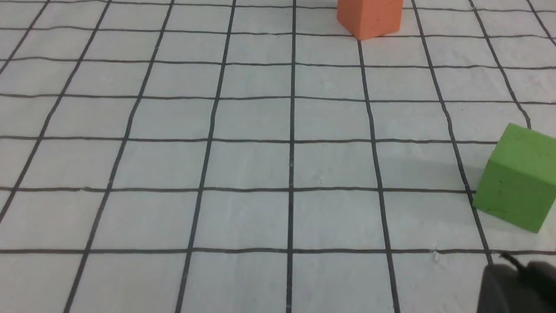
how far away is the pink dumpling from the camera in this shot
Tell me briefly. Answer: I can't spot any pink dumpling.
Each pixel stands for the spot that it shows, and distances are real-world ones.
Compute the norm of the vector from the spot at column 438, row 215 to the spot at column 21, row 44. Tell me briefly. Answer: roughly 316mm
